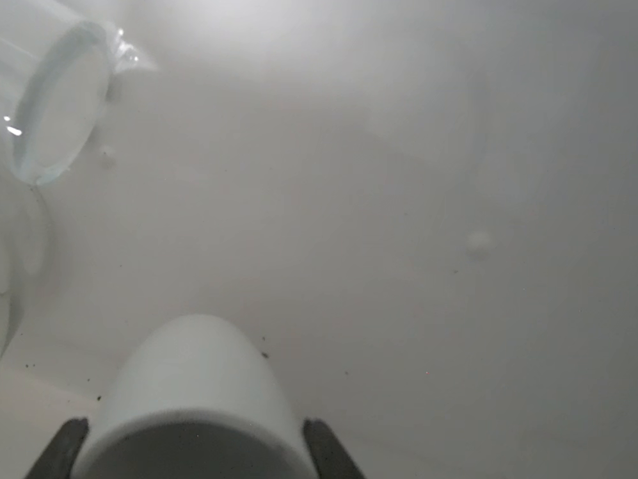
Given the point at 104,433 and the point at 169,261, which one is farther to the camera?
the point at 169,261

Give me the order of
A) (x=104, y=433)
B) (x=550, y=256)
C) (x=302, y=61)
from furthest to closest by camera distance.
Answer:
(x=550, y=256)
(x=302, y=61)
(x=104, y=433)

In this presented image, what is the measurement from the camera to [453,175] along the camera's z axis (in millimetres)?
131

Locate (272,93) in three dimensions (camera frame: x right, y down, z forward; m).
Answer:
(-0.014, -0.039, 0.120)

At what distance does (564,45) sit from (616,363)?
84 mm

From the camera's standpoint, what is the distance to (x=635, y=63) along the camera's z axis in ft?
0.411

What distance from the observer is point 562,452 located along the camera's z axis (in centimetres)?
16.0

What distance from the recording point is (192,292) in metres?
0.138

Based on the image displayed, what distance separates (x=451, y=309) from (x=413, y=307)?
10 millimetres

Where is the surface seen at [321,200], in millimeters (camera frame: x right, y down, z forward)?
(-1, -11, 131)

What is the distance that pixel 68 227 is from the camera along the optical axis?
0.426ft

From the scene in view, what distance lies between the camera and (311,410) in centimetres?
15.5

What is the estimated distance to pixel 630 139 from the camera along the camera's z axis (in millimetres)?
131

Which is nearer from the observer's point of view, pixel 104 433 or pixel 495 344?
pixel 104 433

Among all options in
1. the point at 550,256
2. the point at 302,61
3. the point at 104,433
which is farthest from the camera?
the point at 550,256

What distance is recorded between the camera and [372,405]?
15.4cm

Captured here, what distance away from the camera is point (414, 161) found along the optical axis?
12.9cm

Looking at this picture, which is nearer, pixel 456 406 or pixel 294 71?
pixel 294 71

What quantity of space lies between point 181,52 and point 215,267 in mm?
63

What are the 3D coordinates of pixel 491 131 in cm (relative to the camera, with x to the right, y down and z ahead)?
(4.3, -2.7, 12.8)

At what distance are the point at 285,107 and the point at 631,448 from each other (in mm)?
137

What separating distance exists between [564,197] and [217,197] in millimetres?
93

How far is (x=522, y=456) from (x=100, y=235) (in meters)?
0.148
